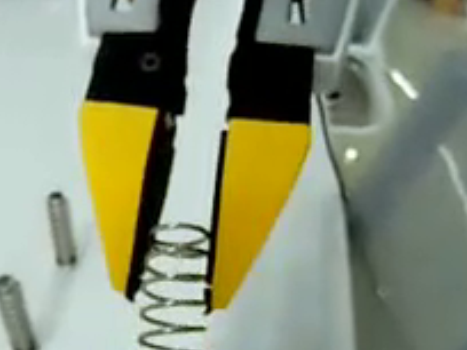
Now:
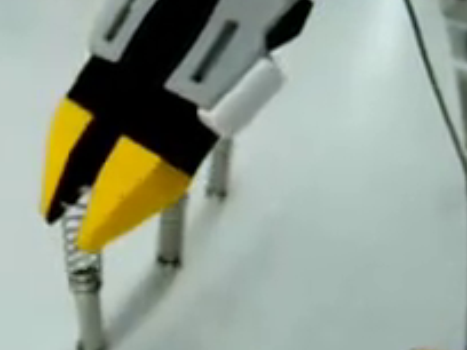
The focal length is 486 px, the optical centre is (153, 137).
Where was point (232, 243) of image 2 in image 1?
[87, 312]
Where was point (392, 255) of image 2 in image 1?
[260, 288]
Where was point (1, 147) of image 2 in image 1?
out of view
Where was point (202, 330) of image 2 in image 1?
out of view
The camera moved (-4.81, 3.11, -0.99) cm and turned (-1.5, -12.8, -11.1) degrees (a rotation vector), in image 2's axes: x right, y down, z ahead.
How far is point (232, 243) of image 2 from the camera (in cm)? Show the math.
In image 1: (87, 312)
Lens distortion: too large to triangulate
Depth ≈ 31.4 cm
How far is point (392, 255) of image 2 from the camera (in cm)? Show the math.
In image 1: (260, 288)
Lens distortion: too large to triangulate
Depth ≈ 30.4 cm
